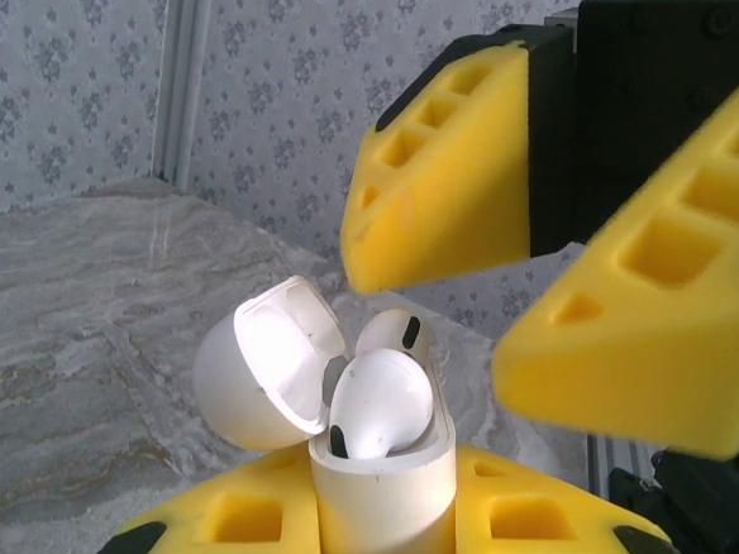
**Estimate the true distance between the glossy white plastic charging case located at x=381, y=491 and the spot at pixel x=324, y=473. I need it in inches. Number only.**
0.3

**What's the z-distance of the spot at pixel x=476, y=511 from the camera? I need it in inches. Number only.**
2.6

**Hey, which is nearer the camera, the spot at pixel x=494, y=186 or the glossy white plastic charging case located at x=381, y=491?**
glossy white plastic charging case located at x=381, y=491

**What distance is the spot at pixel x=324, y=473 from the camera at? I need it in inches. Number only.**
2.6

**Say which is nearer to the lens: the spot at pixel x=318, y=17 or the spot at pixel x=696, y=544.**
spot at pixel x=696, y=544

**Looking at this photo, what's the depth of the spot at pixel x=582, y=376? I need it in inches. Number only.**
2.7

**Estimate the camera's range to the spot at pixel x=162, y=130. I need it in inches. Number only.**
31.0

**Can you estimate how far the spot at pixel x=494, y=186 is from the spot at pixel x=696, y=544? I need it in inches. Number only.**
16.1

